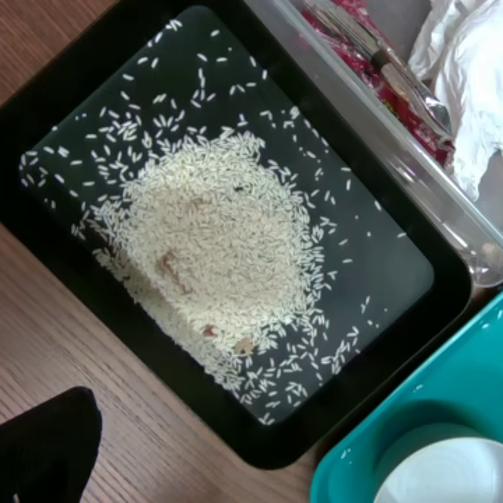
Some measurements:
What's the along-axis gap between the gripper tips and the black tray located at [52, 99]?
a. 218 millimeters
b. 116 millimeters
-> a
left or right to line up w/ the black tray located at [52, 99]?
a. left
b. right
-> a
